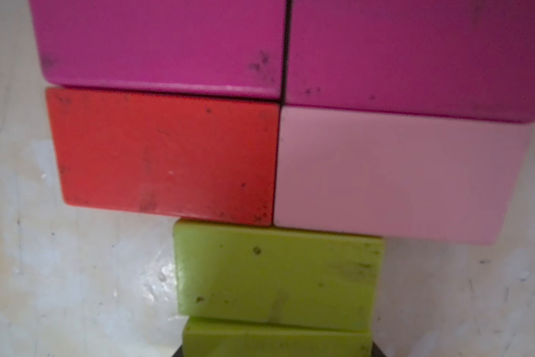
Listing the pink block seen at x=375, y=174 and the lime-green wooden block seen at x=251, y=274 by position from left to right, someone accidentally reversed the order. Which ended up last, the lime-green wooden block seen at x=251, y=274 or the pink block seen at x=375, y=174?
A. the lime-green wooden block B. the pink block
A
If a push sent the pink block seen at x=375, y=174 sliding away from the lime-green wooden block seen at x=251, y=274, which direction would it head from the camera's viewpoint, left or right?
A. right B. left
A
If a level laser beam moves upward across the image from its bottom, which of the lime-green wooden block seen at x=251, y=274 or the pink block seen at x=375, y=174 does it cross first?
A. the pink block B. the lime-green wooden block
B
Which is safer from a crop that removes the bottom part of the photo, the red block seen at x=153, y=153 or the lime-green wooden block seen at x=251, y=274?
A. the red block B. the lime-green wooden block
A
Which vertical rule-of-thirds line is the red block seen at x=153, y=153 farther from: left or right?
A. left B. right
B
